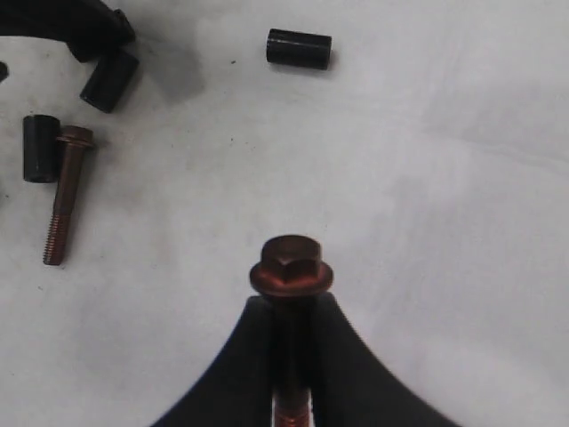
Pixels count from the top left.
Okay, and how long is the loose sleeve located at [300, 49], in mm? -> 33 millimeters
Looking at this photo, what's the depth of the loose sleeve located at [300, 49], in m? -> 0.225 meters
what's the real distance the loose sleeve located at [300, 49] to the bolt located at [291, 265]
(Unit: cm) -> 16.1 centimeters
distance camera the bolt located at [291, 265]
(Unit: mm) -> 91 millimeters
